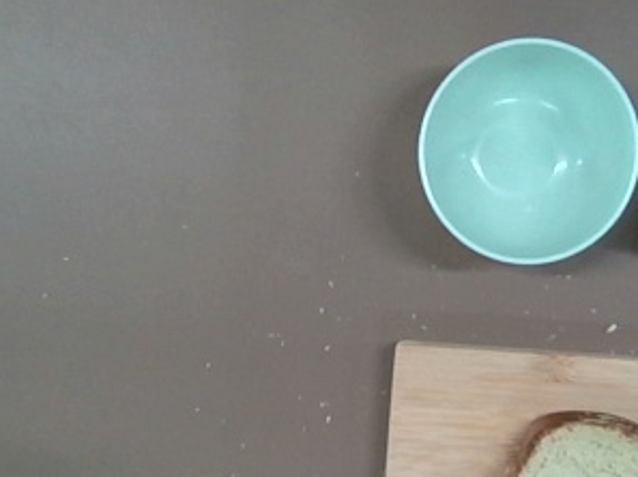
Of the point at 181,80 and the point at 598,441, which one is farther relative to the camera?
the point at 181,80

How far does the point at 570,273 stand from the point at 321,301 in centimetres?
15.3

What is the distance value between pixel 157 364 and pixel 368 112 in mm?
200

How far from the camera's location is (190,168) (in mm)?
515

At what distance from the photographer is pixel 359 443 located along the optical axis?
512 millimetres

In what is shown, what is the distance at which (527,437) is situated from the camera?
1.601 ft

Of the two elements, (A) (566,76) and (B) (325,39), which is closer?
(A) (566,76)

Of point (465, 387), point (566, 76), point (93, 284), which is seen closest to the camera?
point (566, 76)

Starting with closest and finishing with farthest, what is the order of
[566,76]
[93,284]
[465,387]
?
1. [566,76]
2. [465,387]
3. [93,284]

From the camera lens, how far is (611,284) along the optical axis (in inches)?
19.43

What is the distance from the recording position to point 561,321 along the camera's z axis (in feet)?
1.632

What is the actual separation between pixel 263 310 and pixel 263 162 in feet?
0.293

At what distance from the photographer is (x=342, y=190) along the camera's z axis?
19.95 inches

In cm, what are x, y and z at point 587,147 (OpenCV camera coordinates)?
(15.2, -5.2, 46.3)

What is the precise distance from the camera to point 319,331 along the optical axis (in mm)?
512

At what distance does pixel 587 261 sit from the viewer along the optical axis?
0.495m

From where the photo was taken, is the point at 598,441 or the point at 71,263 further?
the point at 71,263

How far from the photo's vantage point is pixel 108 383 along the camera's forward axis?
525 millimetres

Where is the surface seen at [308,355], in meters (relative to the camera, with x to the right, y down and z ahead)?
(-0.006, 0.073, 0.513)

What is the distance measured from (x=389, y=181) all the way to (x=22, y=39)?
0.231 m

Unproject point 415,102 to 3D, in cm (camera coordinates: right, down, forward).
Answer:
(5.9, -8.0, 50.1)

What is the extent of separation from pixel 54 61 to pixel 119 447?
236 mm

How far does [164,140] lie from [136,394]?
0.156 meters
